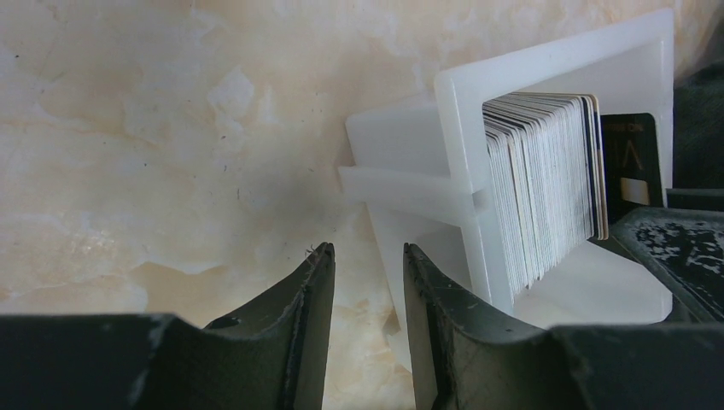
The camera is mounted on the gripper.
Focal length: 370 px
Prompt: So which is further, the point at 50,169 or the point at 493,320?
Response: Between the point at 50,169 and the point at 493,320, the more distant from the lens is the point at 50,169.

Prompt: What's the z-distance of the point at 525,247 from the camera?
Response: In camera coordinates, the point at 525,247 has a depth of 119 mm.

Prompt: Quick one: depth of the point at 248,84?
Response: The point at 248,84 lies at roughly 139 mm from the camera.

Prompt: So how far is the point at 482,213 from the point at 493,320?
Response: The Euclidean distance from the point at 482,213 to the point at 493,320 measures 34 mm.

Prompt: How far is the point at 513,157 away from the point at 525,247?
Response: The distance of the point at 513,157 from the point at 525,247 is about 30 mm.

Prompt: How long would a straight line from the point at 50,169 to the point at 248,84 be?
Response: Measured point to point, the point at 50,169 and the point at 248,84 are 68 mm apart.

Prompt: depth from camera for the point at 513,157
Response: Along the camera's viewing axis, the point at 513,157 is 111 mm out.

